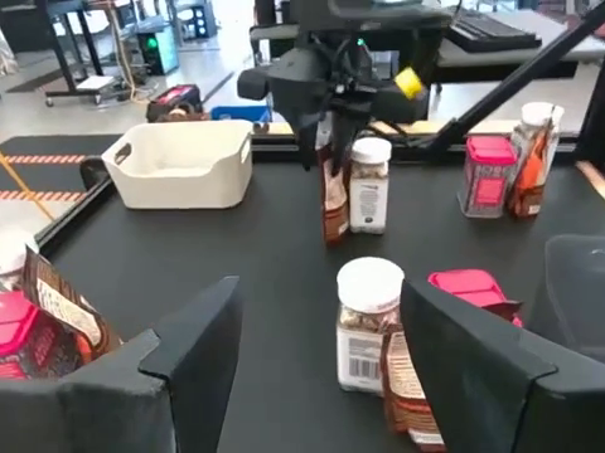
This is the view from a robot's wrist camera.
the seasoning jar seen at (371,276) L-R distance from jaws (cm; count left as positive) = -5.0
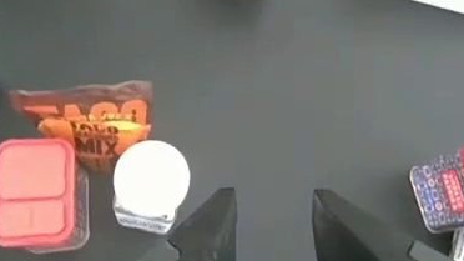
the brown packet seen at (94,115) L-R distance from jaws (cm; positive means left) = 9.9
